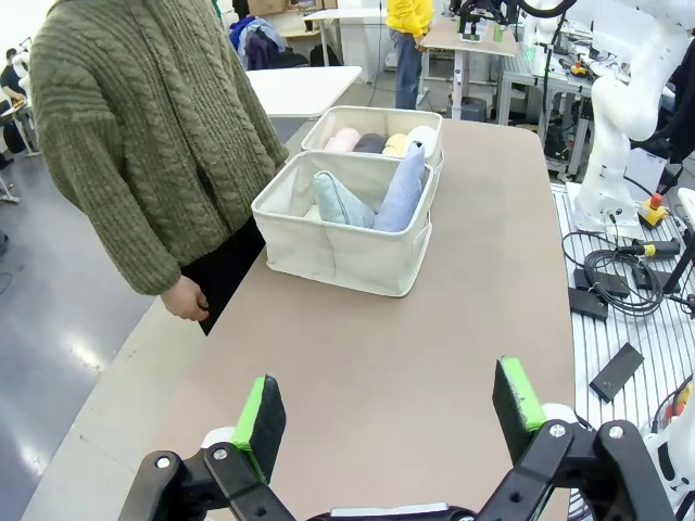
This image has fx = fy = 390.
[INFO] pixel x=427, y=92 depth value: 3.74 m
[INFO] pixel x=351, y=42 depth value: 3.75 m
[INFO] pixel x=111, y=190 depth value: 0.51 m
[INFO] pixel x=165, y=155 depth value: 0.58 m
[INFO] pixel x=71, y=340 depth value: 1.76 m
